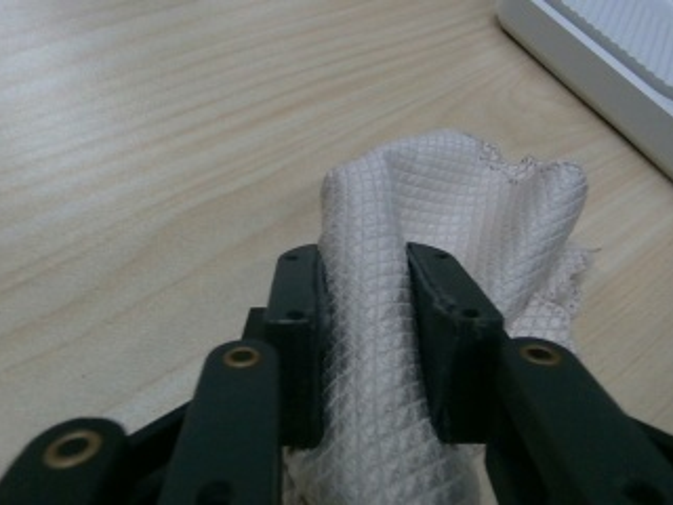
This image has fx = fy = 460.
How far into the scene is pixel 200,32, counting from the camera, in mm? 176
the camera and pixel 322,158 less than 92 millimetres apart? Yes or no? No
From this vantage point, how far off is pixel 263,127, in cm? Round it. 15
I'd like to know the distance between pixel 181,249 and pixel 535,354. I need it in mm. 90
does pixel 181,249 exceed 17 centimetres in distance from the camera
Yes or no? No
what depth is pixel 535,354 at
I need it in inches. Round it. 3
